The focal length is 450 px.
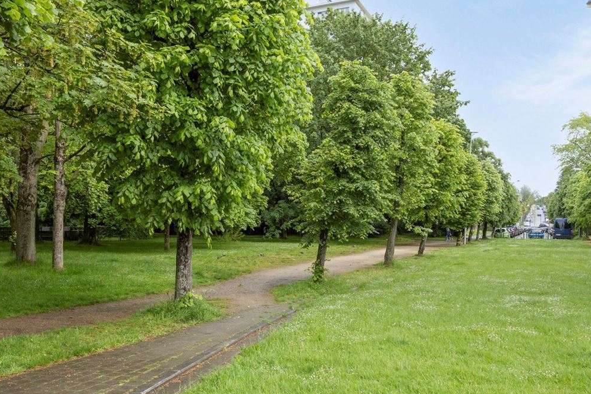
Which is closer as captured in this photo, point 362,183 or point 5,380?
point 5,380

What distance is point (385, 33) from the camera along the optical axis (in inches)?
1531

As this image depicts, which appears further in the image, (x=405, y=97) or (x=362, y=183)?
(x=405, y=97)

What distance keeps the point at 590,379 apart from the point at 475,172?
36998mm

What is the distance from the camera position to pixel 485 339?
797 cm

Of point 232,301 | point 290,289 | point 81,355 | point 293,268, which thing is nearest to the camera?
point 81,355

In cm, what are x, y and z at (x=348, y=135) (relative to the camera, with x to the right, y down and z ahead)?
(178, -211, 1654)

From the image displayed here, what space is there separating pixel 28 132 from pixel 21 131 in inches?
21.6

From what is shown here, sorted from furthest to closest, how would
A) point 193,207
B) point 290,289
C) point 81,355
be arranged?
point 290,289, point 193,207, point 81,355

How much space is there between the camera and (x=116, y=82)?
699 cm

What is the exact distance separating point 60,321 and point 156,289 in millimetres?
4333

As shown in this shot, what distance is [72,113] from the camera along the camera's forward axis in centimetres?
825

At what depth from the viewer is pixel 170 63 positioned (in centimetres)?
854

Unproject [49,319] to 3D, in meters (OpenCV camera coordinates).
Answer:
(-5.40, 2.69, 9.15)

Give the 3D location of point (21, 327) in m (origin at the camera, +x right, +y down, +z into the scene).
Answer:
(-5.51, 2.63, 8.29)

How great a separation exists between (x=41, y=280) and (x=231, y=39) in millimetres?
9127

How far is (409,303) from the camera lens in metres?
11.6

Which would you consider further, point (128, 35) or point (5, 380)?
point (128, 35)

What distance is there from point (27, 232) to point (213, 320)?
9969mm

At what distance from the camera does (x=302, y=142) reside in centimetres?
1749

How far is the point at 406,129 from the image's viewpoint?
23615mm

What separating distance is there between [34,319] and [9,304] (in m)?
1.33

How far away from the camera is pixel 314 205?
1568 centimetres
